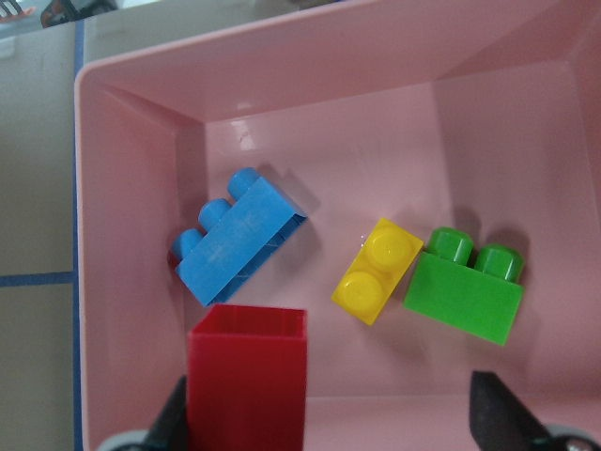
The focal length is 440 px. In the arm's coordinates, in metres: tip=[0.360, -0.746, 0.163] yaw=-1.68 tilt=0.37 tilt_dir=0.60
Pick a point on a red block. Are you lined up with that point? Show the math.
Red block: at (245, 376)
Going straight down, the gripper lands at: (334, 384)
Error right in the image ≈ -0.015 m
Error up in the image ≈ 0.010 m
Image right, in the arm's axes = (cos(yaw), sin(yaw)) = (cos(-1.68), sin(-1.68)) = (-0.109, -0.994)
Image up, in the arm's axes = (-sin(yaw), cos(yaw)) = (0.994, -0.109)
Move = error right × image right + error up × image up = -0.015 × (-0.109, -0.994) + 0.010 × (0.994, -0.109) = (0.012, 0.014) m
Target = tip + move = (0.360, -0.746) + (0.012, 0.014) = (0.372, -0.732) m
Distance to move = √(0.012² + 0.014²) = 0.018 m
Lined up (within 0.02 m)? 0.018 < 0.02, so yes
